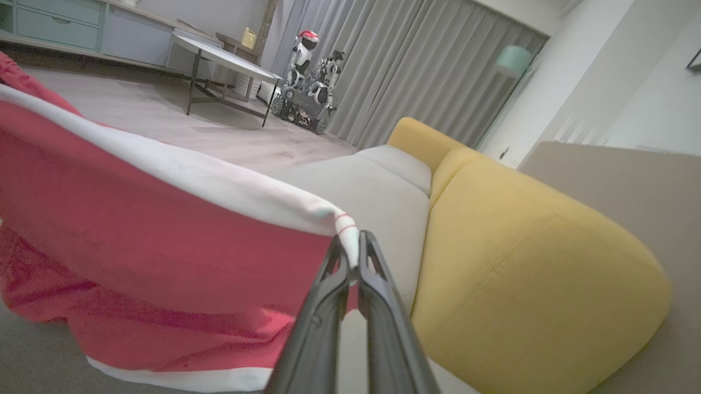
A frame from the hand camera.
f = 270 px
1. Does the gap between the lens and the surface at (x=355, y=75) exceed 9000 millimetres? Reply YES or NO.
NO.
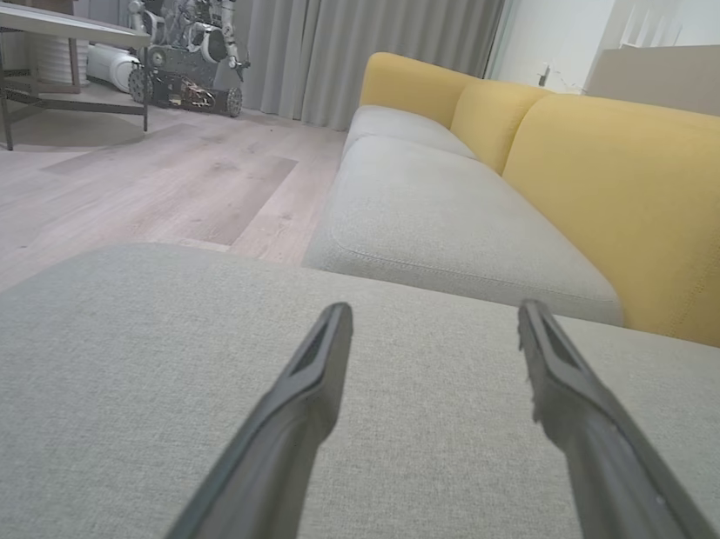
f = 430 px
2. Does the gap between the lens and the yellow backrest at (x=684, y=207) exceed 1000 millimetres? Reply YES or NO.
NO.
